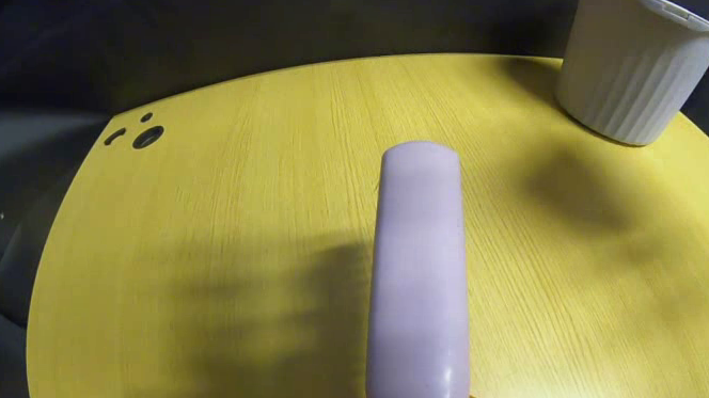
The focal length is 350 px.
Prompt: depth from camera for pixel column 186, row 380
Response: 20.2 cm

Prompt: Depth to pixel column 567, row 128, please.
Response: 35.8 cm

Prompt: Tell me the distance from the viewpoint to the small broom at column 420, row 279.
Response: 11.1 cm

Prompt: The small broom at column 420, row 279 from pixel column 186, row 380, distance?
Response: 21.5 cm

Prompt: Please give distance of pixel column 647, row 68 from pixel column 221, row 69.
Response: 54.0 cm

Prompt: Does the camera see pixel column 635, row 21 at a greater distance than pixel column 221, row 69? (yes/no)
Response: no

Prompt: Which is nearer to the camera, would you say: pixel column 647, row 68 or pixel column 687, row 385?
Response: pixel column 687, row 385

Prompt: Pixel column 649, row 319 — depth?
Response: 18.5 cm

